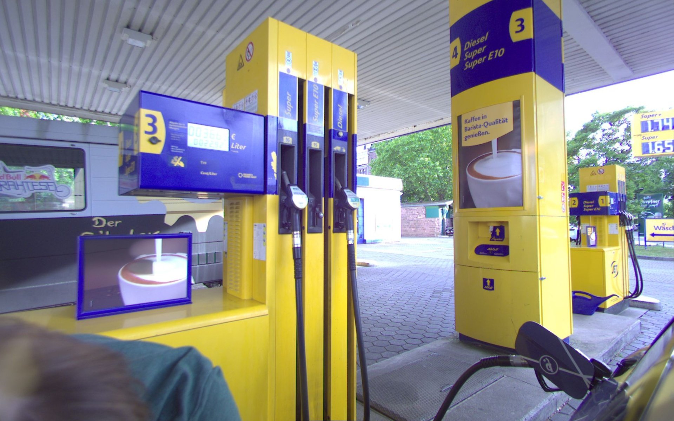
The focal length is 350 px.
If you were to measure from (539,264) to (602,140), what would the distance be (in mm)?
16568

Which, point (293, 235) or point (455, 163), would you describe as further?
point (293, 235)

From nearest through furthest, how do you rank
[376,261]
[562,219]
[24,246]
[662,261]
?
1. [562,219]
2. [24,246]
3. [376,261]
4. [662,261]

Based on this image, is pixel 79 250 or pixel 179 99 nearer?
pixel 179 99

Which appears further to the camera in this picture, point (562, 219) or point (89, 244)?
point (89, 244)

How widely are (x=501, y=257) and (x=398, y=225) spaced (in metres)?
10.5

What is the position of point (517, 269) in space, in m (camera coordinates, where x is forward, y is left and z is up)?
(10.73, -5.69, -1.88)

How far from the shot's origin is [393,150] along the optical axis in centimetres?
3997

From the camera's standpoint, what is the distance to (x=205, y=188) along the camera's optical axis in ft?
4.74

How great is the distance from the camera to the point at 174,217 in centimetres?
480

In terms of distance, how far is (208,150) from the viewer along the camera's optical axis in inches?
58.6

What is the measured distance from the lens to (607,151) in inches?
878

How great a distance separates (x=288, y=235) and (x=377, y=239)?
264 inches

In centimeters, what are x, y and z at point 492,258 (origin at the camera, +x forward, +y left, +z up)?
(1497, -688, -214)

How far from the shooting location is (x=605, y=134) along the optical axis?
79.2ft

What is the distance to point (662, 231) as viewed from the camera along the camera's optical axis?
18.3 meters

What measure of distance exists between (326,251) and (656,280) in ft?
29.2

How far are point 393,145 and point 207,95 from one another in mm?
38564

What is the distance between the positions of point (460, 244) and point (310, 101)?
263 centimetres

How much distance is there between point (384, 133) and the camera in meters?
13.6

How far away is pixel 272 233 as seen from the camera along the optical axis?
22.0 metres

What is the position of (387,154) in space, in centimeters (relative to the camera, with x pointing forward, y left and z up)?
(3892, -613, 555)

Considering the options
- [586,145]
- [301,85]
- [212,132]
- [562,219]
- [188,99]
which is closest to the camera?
[188,99]
